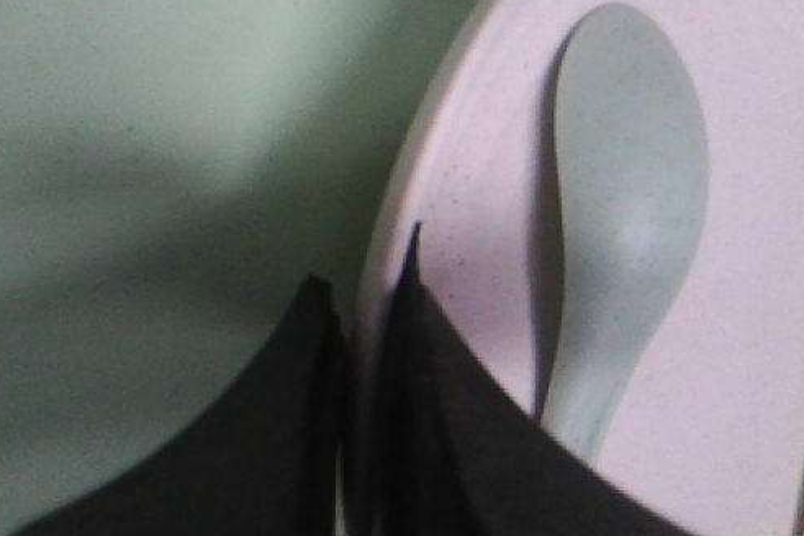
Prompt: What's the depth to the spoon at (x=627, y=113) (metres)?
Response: Roughly 0.158m.

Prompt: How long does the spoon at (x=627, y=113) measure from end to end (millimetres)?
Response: Around 80mm long.

